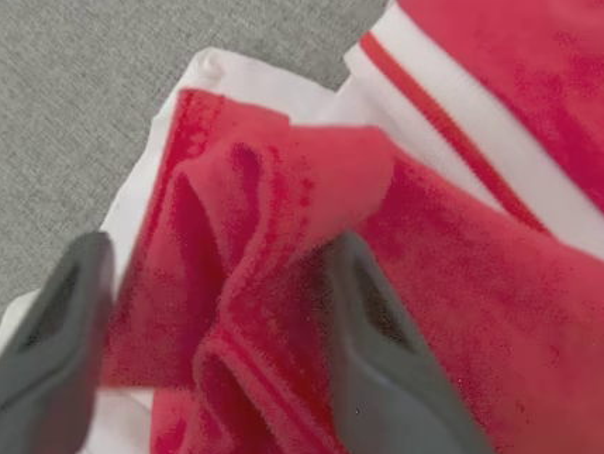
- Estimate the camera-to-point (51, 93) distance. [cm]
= 18.4
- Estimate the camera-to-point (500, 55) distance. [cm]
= 13.8
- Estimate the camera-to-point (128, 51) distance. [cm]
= 17.8
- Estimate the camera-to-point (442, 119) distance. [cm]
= 14.0
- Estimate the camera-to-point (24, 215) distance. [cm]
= 18.5
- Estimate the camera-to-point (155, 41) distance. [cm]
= 17.6
